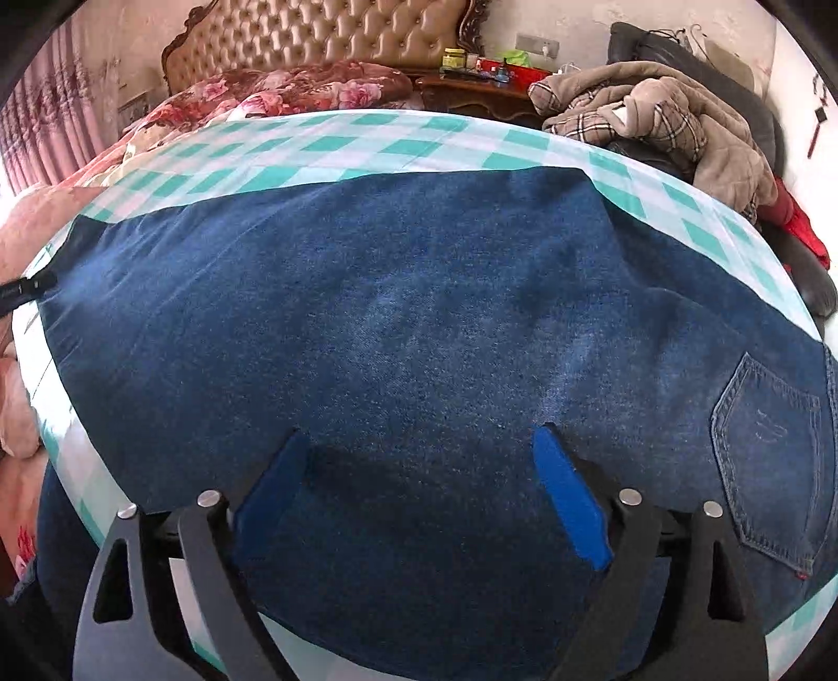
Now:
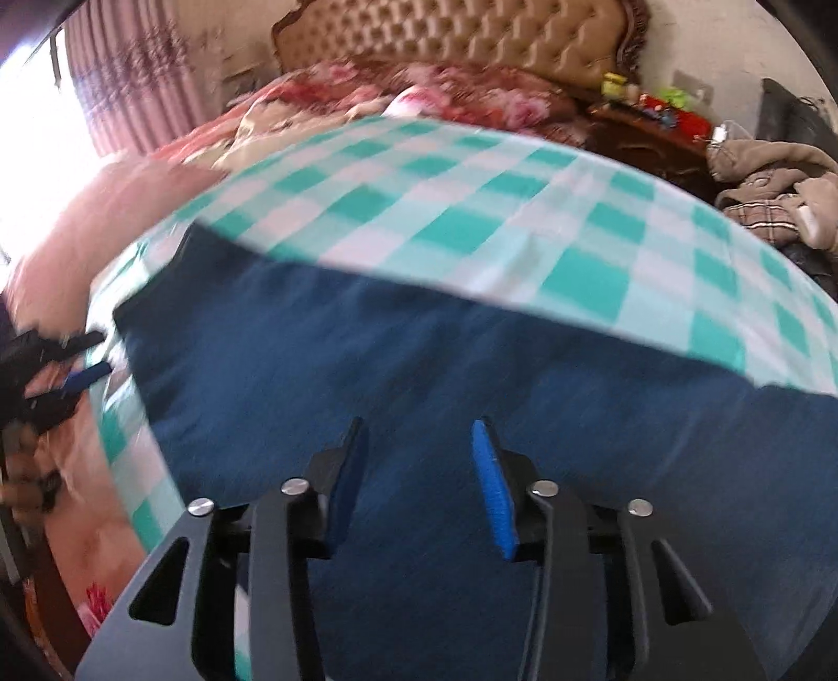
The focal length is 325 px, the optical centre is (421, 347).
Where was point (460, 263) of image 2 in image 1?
[202, 193]
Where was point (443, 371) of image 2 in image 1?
[161, 236]
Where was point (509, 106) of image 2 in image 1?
[340, 94]
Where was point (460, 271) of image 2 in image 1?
[200, 197]
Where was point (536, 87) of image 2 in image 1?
[376, 73]
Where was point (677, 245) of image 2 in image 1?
[380, 140]
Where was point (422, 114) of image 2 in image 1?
[247, 115]
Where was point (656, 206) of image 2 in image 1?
[385, 124]
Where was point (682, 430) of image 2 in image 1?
[268, 216]
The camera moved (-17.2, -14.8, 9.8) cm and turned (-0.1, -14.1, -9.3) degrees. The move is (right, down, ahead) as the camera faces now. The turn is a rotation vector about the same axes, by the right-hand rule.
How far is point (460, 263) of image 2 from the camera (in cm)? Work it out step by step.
Same point in image 1: (202, 193)
Lens distortion: too large to triangulate
Depth ≈ 22.7 cm
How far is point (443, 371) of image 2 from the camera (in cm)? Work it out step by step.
Same point in image 1: (161, 236)
Lens distortion: too large to triangulate
Depth ≈ 16.4 cm
